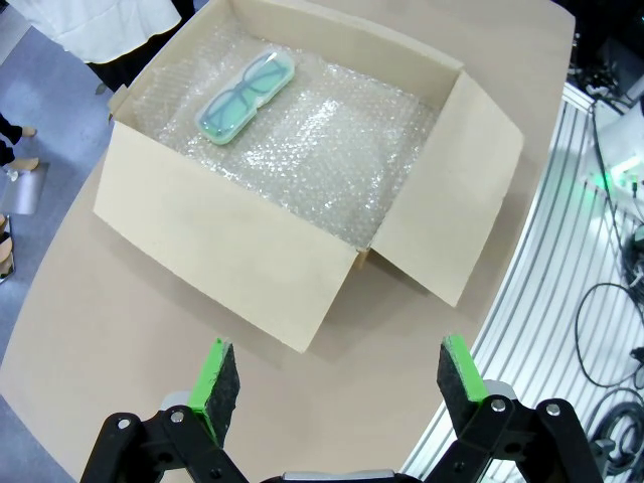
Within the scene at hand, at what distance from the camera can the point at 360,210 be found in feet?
1.443

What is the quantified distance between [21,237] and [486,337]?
2132mm

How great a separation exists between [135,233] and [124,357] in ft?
0.549

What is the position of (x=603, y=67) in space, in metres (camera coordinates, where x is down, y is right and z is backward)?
(-0.631, 0.992, -0.893)

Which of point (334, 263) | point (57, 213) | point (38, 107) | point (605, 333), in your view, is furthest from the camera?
point (38, 107)

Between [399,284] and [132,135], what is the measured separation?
1.215 feet

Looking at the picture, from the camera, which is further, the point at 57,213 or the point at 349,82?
the point at 57,213

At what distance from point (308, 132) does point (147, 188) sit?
0.218 meters

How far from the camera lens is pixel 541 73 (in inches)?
19.40

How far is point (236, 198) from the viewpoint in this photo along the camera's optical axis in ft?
1.180

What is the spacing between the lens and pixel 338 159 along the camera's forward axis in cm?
45.7

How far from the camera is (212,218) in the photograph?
1.224 feet

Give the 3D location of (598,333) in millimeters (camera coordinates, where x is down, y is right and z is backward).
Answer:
(163, 520, -533)

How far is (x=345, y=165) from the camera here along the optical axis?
455mm

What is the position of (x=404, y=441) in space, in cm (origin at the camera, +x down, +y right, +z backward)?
(23.2, 9.8, -38.7)

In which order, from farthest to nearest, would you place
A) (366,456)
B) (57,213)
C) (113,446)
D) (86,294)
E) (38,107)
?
1. (38,107)
2. (57,213)
3. (86,294)
4. (366,456)
5. (113,446)

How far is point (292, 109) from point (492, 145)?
267 mm

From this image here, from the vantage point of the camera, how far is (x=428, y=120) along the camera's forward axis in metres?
0.462

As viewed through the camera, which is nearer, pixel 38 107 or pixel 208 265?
pixel 208 265

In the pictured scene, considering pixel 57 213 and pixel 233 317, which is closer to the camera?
pixel 233 317

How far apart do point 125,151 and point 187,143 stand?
0.322 ft

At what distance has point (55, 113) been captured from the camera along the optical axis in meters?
1.678

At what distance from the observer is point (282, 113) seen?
0.475m
